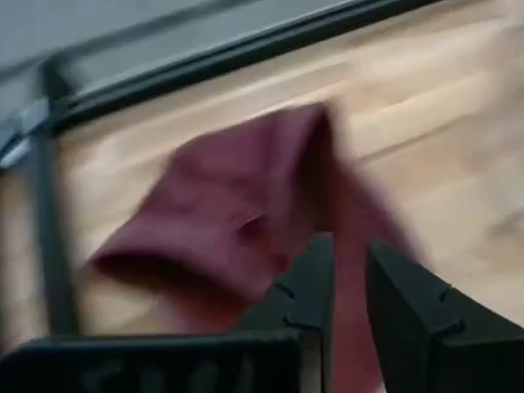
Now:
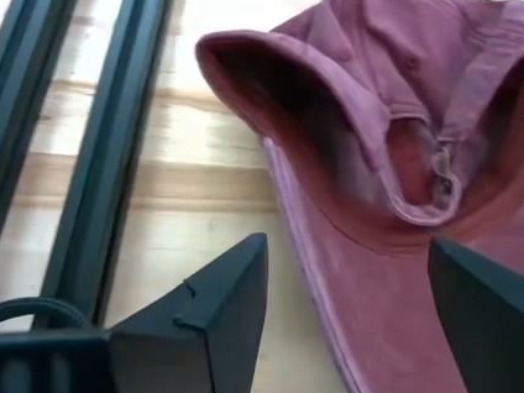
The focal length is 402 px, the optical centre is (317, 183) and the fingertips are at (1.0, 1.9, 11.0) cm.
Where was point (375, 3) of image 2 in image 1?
[203, 152]
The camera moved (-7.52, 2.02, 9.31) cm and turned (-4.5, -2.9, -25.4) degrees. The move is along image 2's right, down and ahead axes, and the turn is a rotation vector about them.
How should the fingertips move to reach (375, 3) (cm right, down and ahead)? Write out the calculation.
In image 1: (203, 152)
Lens distortion: small
With the camera's turn undone = (203, 152) rotated by (4.5, 2.9, 25.4) degrees = (254, 80)
Disparity in x = 254 − 375 = -121 px
Pixels from centre = 254 − 317 = -63 px
Depth = (focal length × move right − pixels from centre × move ahead) / disparity = (402 × (-7.52) − (-63) × 9.31) / (-121) = (-3023.04 − (-586.53)) / (-121) = -2436.51 / (-121) = 20.1 cm
Right of the camera = (x − centre x) × depth / focal length = (375 − 317) × 20.1 / 402 = 2.9 cm
Down from the camera = (y − centre y) × depth / focal length = (3 − 183) × 20.1 / 402 = -9.0 cm
From the fingertips = (right, down, depth) − fingertips = (2.9, -9.0, 20.1) − (1.0, 1.9, 11.0) = (1.9, -10.9, 9.1) cm
Between the fingers? no
